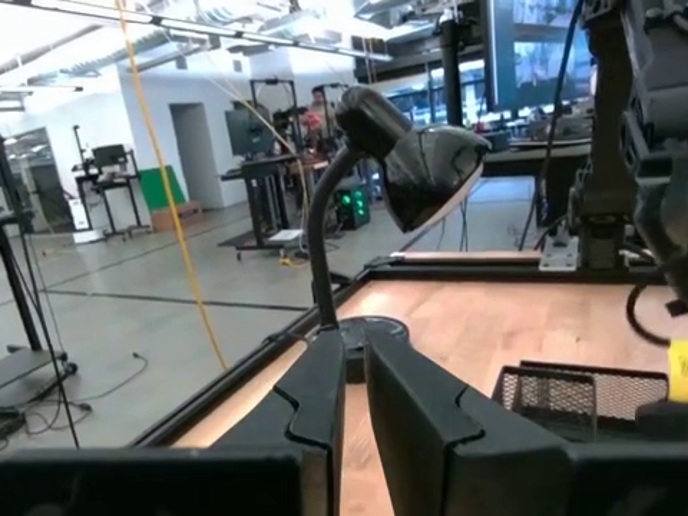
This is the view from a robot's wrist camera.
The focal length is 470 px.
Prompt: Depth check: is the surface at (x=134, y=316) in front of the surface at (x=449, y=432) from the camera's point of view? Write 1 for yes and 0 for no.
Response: 0

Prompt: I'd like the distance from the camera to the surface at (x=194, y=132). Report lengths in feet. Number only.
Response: 19.7

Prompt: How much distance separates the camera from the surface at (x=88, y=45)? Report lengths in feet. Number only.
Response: 17.1

